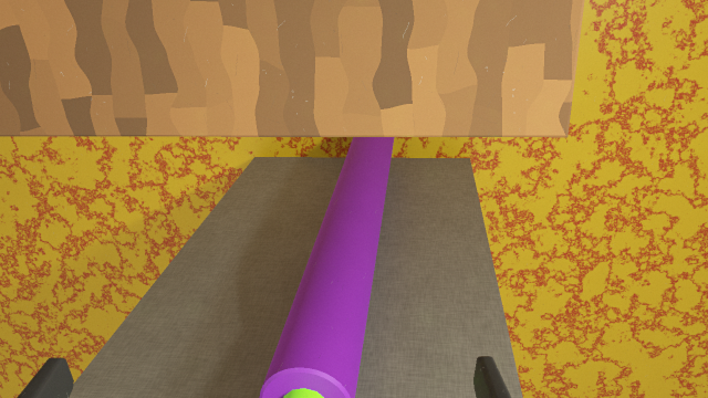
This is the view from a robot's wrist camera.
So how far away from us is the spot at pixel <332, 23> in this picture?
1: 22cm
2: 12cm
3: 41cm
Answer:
3
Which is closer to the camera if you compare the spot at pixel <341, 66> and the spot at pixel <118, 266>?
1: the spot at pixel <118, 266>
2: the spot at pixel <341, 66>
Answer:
2
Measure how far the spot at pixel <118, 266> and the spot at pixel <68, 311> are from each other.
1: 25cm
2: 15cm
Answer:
1
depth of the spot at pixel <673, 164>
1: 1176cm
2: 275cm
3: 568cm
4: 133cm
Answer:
4
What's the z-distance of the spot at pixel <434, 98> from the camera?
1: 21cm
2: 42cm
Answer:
2
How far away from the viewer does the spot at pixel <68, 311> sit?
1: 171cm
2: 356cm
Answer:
1
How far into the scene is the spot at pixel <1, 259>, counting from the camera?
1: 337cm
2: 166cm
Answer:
2
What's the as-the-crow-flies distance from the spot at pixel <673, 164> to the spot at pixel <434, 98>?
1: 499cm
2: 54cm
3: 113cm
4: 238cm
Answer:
3
